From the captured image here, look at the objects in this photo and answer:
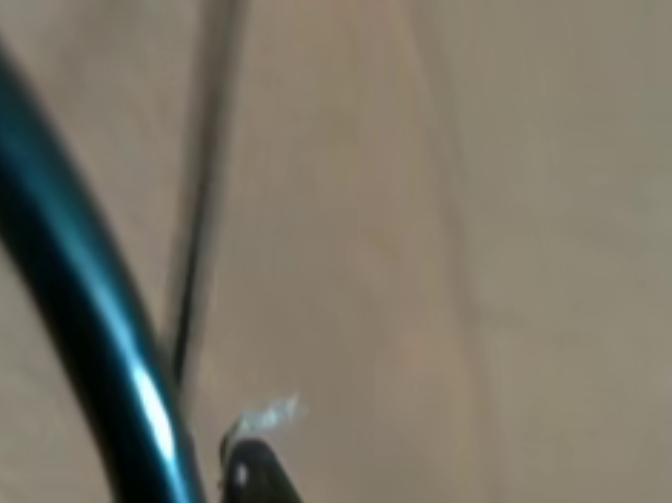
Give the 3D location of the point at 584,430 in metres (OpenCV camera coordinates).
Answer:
(0.154, 0.110, 0.624)

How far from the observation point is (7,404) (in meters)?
0.204

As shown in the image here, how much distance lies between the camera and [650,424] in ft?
1.886

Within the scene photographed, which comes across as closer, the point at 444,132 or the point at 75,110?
the point at 75,110

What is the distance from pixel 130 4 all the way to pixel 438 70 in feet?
0.642

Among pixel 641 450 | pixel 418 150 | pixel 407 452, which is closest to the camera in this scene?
pixel 418 150

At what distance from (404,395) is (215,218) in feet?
0.762

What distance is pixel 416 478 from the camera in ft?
1.730

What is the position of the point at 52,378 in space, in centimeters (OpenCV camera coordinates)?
(-6.7, 3.0, 21.6)

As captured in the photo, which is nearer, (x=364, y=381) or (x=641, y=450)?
(x=364, y=381)

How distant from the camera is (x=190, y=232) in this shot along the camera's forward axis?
0.247m

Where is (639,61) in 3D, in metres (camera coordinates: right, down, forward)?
(0.104, -0.067, 0.331)

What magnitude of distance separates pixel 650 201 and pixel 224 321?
0.200 meters

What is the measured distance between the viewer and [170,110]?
0.222 metres

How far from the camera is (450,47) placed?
0.365 m

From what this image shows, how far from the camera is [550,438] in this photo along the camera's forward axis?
2.192ft

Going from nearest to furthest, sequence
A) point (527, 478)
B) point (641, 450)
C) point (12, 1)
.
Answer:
point (12, 1) < point (641, 450) < point (527, 478)

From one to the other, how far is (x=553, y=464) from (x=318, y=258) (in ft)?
1.438

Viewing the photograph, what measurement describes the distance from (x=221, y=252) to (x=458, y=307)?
0.838 ft

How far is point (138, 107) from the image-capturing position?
0.212 meters

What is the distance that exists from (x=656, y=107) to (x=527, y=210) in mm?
105

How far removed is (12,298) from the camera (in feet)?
0.638

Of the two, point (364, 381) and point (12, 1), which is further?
point (364, 381)
